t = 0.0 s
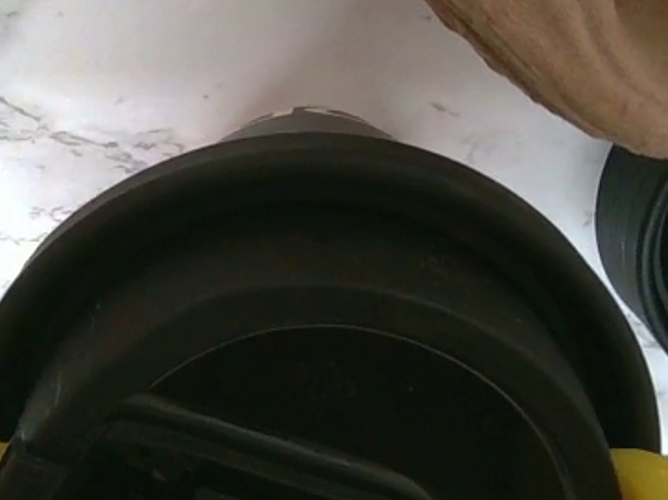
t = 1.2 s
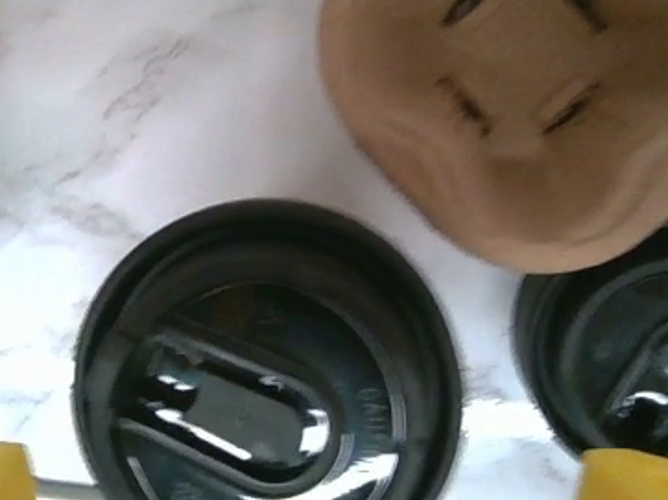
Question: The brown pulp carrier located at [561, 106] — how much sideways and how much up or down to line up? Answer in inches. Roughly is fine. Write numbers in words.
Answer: three inches right / zero inches up

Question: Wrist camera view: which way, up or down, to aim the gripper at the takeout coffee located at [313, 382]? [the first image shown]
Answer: up

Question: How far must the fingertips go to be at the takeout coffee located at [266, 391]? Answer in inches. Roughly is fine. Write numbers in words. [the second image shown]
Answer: two inches

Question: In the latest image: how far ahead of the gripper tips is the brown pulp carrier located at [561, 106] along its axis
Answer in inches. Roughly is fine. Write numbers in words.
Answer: six inches

